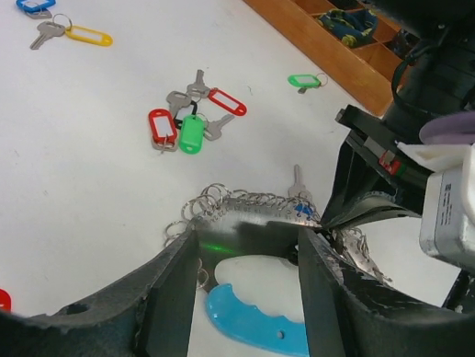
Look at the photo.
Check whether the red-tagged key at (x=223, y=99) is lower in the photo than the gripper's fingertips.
No.
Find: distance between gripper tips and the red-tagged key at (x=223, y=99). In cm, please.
From the fingertips, the distance to the red-tagged key at (x=223, y=99) comes to 28.7 centimeters.
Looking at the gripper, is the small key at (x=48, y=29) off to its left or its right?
With the gripper as reference, the small key at (x=48, y=29) sits to the left.
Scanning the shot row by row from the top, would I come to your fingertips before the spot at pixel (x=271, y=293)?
Yes.
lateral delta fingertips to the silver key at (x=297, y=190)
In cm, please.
I need to move sideways to line up with the silver key at (x=297, y=190), and the move is 4.8 centimeters to the right.
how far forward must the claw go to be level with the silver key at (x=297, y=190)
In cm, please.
In the gripper's forward direction, the gap from the tips to the silver key at (x=297, y=190) measures 14.7 centimeters.
